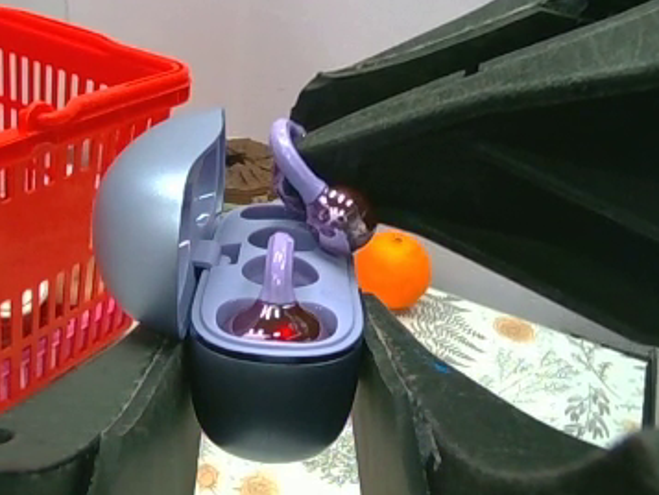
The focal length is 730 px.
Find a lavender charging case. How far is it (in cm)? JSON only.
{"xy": [181, 265], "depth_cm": 10.4}
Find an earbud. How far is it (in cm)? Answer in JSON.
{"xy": [338, 215], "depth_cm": 13.1}
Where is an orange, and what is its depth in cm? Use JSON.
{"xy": [395, 261], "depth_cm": 68.8}
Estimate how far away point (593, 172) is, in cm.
12.4
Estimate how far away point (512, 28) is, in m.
0.13
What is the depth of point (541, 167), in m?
0.12
